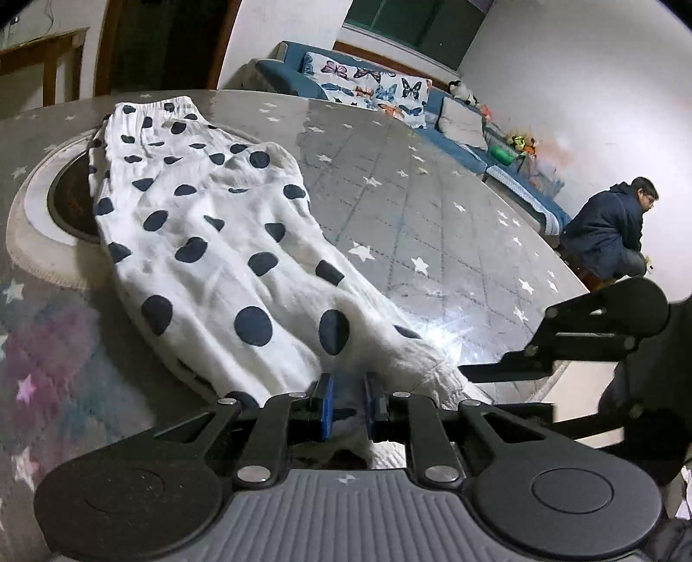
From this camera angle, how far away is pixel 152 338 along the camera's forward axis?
14.0cm

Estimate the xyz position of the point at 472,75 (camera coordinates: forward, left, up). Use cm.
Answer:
(282.2, -144.5, 262.3)

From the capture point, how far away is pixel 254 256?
7.65 inches

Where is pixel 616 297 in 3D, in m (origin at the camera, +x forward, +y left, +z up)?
(0.143, -0.161, 0.003)

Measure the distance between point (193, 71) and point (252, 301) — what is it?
2.516m

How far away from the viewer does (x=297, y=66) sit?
1.713 metres

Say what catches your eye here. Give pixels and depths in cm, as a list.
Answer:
- blue sofa [434, 101]: 238.2 cm
- crouching person [614, 229]: 154.7 cm
- round grey star-patterned table [415, 208]: 37.8 cm

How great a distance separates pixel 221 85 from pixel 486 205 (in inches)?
82.38

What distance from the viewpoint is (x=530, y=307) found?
0.327 meters

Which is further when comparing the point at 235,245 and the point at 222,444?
the point at 235,245

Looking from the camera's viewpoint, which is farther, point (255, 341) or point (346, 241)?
point (346, 241)

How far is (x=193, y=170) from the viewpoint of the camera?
0.839 ft

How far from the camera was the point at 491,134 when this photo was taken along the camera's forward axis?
271.4cm

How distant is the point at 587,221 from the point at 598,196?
22.0 centimetres

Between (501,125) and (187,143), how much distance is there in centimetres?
354.6

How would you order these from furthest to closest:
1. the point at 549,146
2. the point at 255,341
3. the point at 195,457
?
the point at 549,146
the point at 255,341
the point at 195,457

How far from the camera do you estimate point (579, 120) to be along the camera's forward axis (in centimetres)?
210.5

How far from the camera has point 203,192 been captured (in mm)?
234
